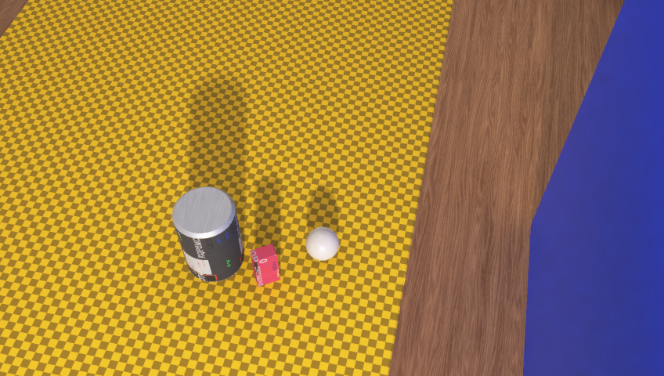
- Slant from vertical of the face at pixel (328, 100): 90 deg
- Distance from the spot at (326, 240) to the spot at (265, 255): 8.3 centimetres
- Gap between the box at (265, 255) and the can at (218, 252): 2.0 centimetres
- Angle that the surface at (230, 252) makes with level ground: 90 deg
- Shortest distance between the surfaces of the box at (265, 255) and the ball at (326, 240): 4.3 centimetres
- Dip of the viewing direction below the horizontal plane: 53 deg
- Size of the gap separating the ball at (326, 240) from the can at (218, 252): 8.0 centimetres
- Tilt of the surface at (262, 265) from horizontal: 90 deg
